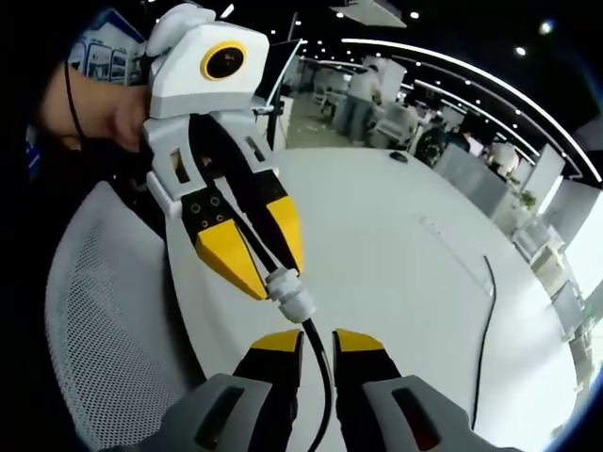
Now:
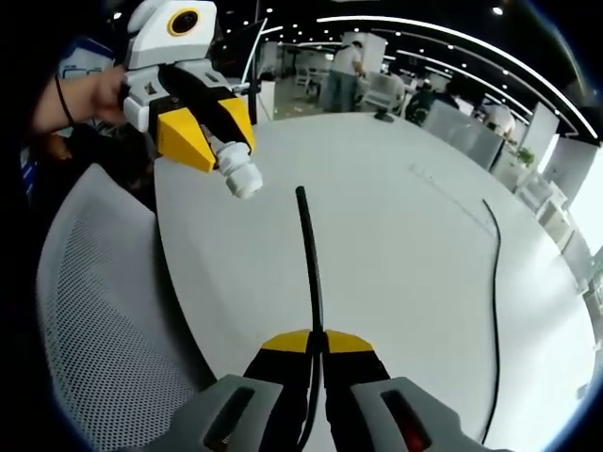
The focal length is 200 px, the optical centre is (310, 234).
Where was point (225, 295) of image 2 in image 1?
[240, 347]
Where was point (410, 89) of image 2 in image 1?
[423, 123]
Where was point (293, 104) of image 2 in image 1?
[306, 122]
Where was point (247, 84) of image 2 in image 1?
[271, 107]
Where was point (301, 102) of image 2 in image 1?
[314, 120]
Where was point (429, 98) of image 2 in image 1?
[442, 136]
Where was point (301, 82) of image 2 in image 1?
[318, 100]
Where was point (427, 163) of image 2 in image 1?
[436, 214]
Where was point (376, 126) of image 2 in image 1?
[390, 168]
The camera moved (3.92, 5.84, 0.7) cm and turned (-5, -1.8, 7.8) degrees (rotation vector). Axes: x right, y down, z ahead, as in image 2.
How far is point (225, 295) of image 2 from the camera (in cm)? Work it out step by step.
Match in image 1: (240, 347)
Lens distortion: too large to triangulate
Estimated depth ≈ 21.2 cm
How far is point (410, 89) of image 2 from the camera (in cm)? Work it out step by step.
Match in image 1: (423, 123)
Lens distortion: too large to triangulate
Estimated depth ≈ 238.2 cm
